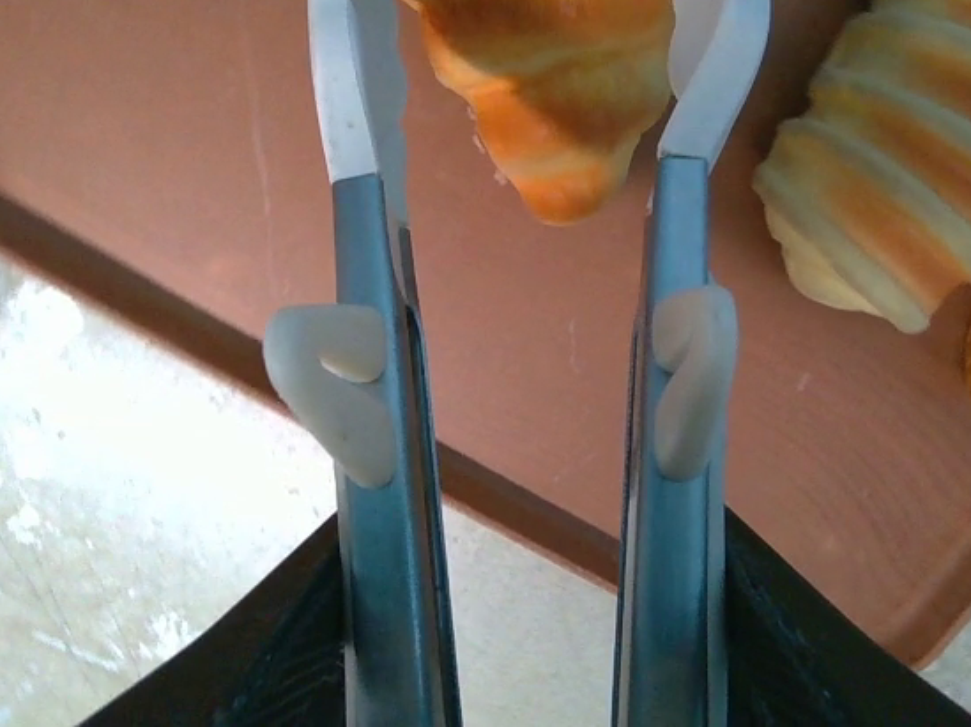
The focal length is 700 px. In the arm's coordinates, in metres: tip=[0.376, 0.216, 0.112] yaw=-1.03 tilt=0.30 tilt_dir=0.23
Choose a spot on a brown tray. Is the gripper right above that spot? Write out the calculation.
Brown tray: pixel (137, 142)
Where the gripper would land: (498, 346)
Gap right in the image ≈ -0.091 m
Gap up in the image ≈ 0.057 m
Image right, in the arm's axes = (cos(yaw), sin(yaw)) = (cos(-1.03), sin(-1.03)) = (0.515, -0.857)
Image up, in the arm's axes = (-sin(yaw), cos(yaw)) = (0.857, 0.515)
Move = gap right × image right + gap up × image up = -0.091 × (0.515, -0.857) + 0.057 × (0.857, 0.515) = (0.002, 0.107) m
Target = tip + move = (0.376, 0.216) + (0.002, 0.107) = (0.378, 0.323) m
Length of the move = √(0.002² + 0.107²) = 0.107 m
Lined up (within 0.02 m)? 0.107 ≥ 0.02, so no
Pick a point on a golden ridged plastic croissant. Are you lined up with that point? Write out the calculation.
Golden ridged plastic croissant: pixel (931, 147)
Where the gripper would land: (498, 346)
Gap right in the image ≈ 0.092 m
Gap up in the image ≈ 0.053 m
Image right, in the arm's axes = (cos(yaw), sin(yaw)) = (cos(-1.03), sin(-1.03)) = (0.515, -0.857)
Image up, in the arm's axes = (-sin(yaw), cos(yaw)) = (0.857, 0.515)
Move = gap right × image right + gap up × image up = 0.092 × (0.515, -0.857) + 0.053 × (0.857, 0.515) = (0.093, -0.052) m
Target = tip + move = (0.376, 0.216) + (0.093, -0.052) = (0.469, 0.164) m
Length of the move = √(0.093² + (-0.052)²) = 0.107 m
Lined up (within 0.02 m)? 0.107 ≥ 0.02, so no
